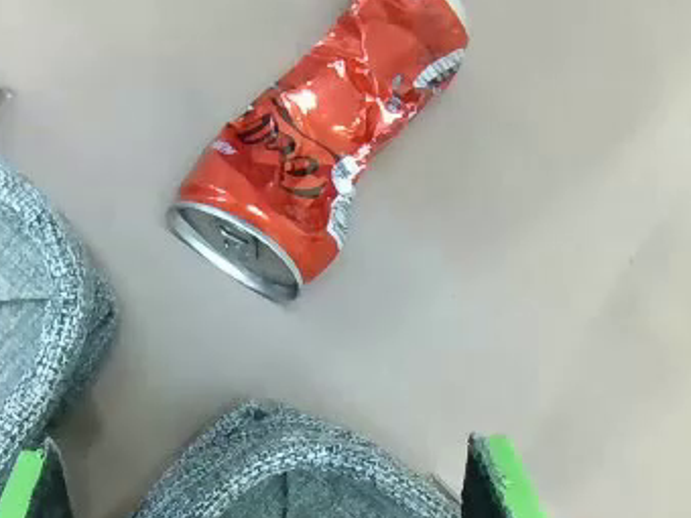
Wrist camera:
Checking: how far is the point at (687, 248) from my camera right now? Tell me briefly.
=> I'd say 323 mm.
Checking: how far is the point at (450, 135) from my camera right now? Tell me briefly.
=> I'd say 295 mm.
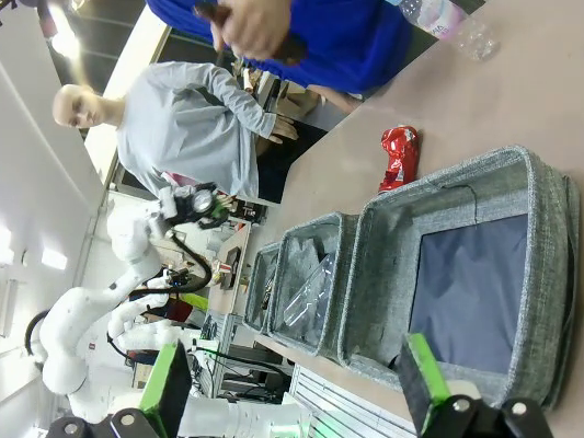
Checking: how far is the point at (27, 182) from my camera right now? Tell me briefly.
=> I'd say 2931 mm.
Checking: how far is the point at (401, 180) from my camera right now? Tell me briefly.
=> I'd say 581 mm.
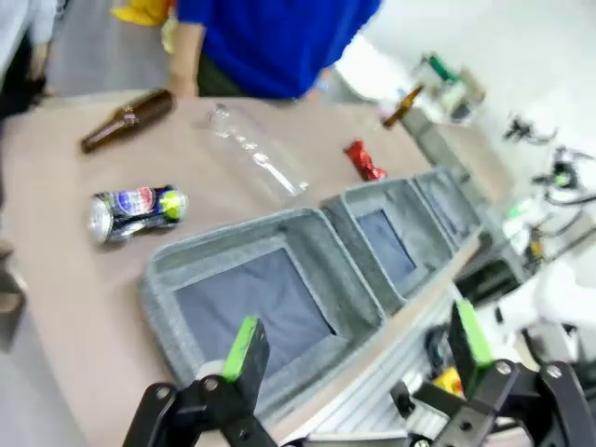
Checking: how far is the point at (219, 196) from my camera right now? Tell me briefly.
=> I'd say 542 mm.
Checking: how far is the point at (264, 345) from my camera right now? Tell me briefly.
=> I'd say 139 mm.
